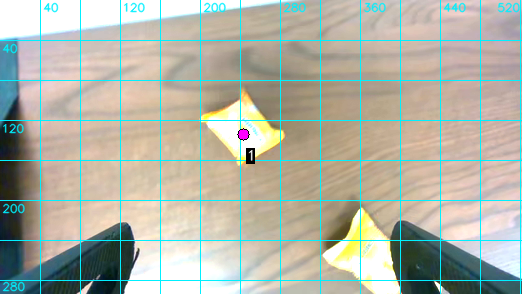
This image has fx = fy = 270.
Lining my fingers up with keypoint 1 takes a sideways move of 18 mm left.
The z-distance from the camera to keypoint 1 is 291 mm.
